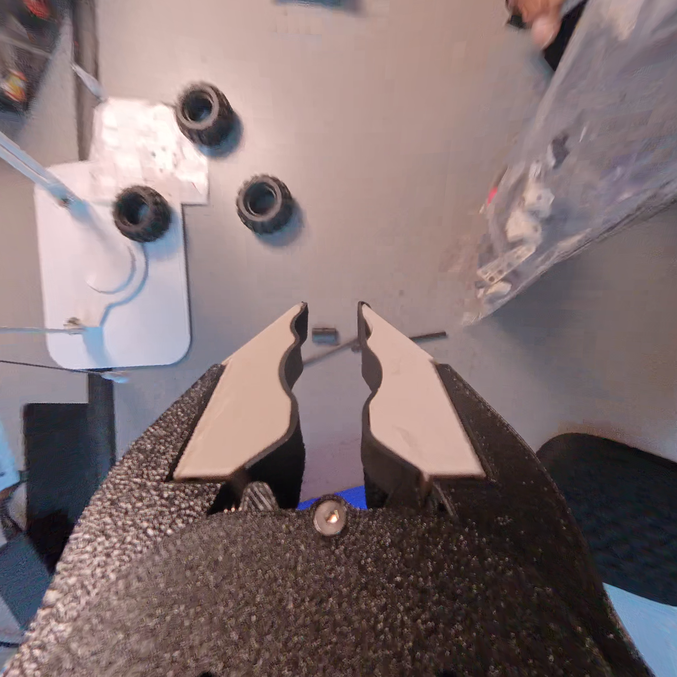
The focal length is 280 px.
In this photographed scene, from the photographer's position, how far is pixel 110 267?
30.4 centimetres

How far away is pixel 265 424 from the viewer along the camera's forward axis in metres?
0.07

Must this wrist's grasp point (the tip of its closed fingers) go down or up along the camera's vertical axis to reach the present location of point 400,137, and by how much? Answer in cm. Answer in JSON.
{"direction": "up", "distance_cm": 18.6}

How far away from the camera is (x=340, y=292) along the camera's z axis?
0.29 meters

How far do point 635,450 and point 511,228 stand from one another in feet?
0.77

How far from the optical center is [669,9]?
0.12 meters

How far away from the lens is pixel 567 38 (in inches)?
9.70

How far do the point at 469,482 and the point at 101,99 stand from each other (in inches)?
18.98

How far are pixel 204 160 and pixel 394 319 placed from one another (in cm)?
26.2

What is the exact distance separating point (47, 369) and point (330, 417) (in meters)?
0.33

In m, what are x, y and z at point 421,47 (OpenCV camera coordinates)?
(0.081, -0.286, 0.279)

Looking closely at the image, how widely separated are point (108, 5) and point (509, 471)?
543 millimetres

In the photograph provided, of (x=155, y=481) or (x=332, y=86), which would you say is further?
(x=332, y=86)

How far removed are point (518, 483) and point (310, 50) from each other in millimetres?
402

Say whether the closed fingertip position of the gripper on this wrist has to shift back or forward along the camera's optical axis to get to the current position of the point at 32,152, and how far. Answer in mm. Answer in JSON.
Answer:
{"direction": "forward", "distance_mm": 169}

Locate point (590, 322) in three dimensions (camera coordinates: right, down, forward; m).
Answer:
(0.241, -0.015, 0.272)

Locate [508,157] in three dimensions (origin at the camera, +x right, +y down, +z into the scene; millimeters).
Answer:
(165, -174, 274)

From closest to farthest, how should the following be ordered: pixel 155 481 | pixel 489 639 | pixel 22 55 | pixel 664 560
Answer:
pixel 489 639 < pixel 155 481 < pixel 664 560 < pixel 22 55

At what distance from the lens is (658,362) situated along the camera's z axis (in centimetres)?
26.7

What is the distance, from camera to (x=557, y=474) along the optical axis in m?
0.26

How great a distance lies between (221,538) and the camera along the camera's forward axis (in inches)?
1.94

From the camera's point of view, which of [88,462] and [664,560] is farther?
[88,462]

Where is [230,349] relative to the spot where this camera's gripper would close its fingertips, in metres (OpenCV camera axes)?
(-0.117, 0.026, 0.155)

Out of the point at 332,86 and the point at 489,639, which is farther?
the point at 332,86

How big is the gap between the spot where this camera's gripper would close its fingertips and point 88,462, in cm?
37.0

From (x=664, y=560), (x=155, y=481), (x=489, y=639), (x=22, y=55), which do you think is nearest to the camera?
(x=489, y=639)

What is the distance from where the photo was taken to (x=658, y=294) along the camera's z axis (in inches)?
10.43
